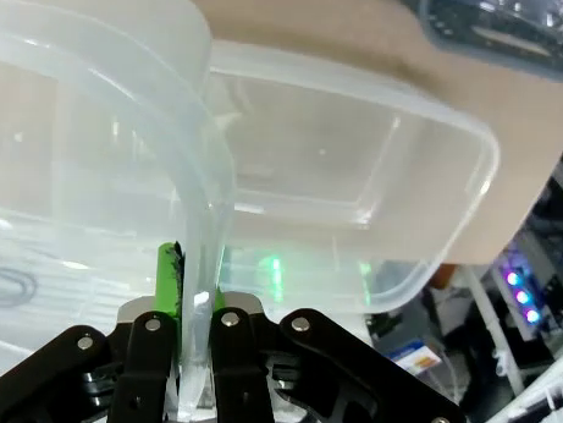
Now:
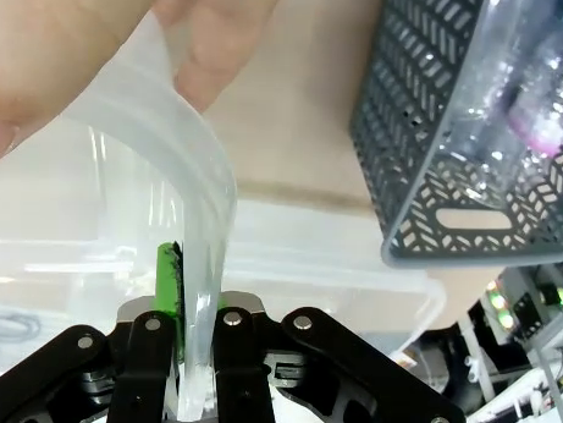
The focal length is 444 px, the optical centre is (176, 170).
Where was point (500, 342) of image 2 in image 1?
[525, 338]
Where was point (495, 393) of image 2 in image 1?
[524, 385]
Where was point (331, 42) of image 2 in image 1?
out of view
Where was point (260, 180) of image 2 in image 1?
[276, 22]
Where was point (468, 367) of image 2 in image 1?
[495, 360]
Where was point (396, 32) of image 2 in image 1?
out of view
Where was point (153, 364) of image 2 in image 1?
on the gripper
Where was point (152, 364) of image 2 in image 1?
on the gripper
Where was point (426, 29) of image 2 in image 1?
out of view
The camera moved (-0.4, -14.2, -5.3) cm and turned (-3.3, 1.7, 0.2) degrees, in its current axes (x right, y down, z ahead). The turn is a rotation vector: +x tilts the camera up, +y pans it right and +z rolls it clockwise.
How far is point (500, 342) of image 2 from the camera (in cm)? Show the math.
Same point in image 1: (525, 338)
Lens distortion: too large to triangulate
Depth by eye ≈ 153.3 cm
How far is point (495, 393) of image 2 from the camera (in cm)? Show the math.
Same point in image 1: (524, 385)
Lens distortion: too large to triangulate
Depth by eye ≈ 119.2 cm
